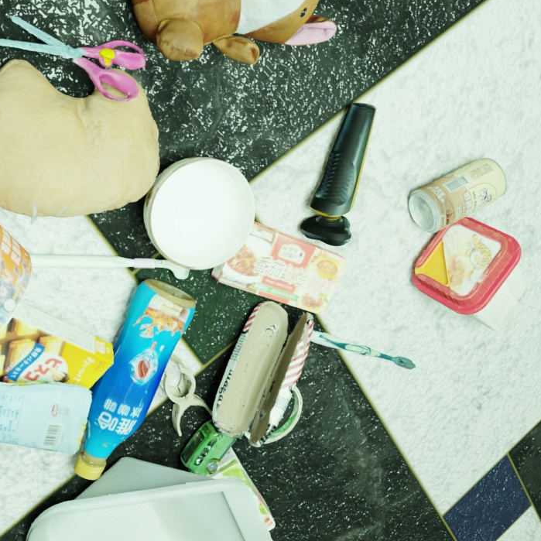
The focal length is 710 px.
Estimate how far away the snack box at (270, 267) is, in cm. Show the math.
Edges: (213, 267), (324, 310)
True size ≈ 13.7 cm
Apparent size = √((324 − 213)² + (310 − 267)²) = 119 px
Depth = focal length × true size ÷ apparent size = 710 × 13.7 ÷ 119 = 81.7 cm
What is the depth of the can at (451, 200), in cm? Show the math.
Edges: (411, 217), (503, 171)
True size ≈ 12.9 cm
Apparent size = √((503 − 411)² + (217 − 171)²) = 103 px
Depth = focal length × true size ÷ apparent size = 710 × 12.9 ÷ 103 = 88.9 cm
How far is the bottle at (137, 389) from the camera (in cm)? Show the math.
Edges: (173, 285), (81, 477)
True size ≈ 22.4 cm
Apparent size = √((173 − 81)² + (477 − 285)²) = 213 px
Depth = focal length × true size ÷ apparent size = 710 × 22.4 ÷ 213 = 74.7 cm
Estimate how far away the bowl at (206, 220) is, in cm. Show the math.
Edges: (199, 157), (199, 269)
True size ≈ 11.5 cm
Apparent size = 269 − 157 = 112 px
Depth = focal length × true size ÷ apparent size = 710 × 11.5 ÷ 112 = 72.9 cm
